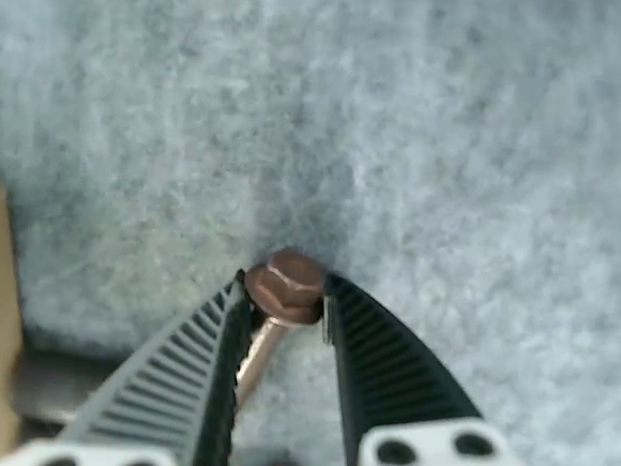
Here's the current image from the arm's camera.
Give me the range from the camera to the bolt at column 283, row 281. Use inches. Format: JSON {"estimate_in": 4.3}
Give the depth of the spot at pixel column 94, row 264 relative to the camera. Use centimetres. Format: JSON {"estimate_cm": 12.6}
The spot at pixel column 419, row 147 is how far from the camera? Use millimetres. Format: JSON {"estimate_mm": 109}
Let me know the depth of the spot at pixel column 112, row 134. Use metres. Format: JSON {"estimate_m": 0.114}
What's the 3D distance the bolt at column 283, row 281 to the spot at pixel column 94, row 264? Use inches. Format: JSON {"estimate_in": 2.1}
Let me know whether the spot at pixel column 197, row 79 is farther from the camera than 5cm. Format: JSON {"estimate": true}
